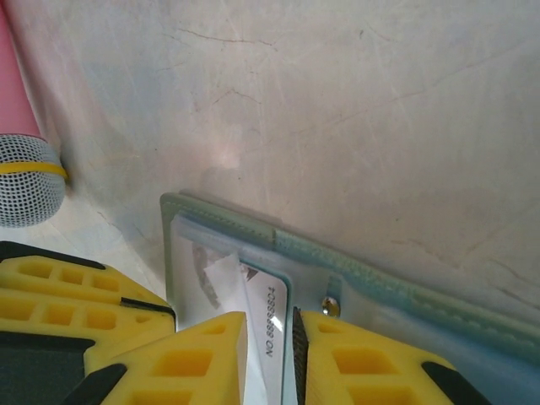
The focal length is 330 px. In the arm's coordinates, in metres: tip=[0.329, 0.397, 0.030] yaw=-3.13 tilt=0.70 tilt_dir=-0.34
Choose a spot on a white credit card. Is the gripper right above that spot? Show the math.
White credit card: pixel (272, 312)
Spot straight below the gripper: (291, 313)
Gap right in the image ≈ -0.007 m
Gap up in the image ≈ -0.002 m
Image right, in the arm's axes = (cos(yaw), sin(yaw)) = (cos(-3.13), sin(-3.13)) = (-1.000, -0.012)
Image up, in the arm's axes = (-sin(yaw), cos(yaw)) = (0.012, -1.000)
Move = gap right · image right + gap up · image up = -0.007 · (-1.000, -0.012) + (-0.002) · (0.012, -1.000) = (0.007, 0.002) m
New position = tip + move = (0.329, 0.397) + (0.007, 0.002) = (0.336, 0.399) m
Length of the move = √(0.007² + 0.002²) = 0.007 m
Lined up (within 0.02 m)? 0.007 < 0.02, so yes
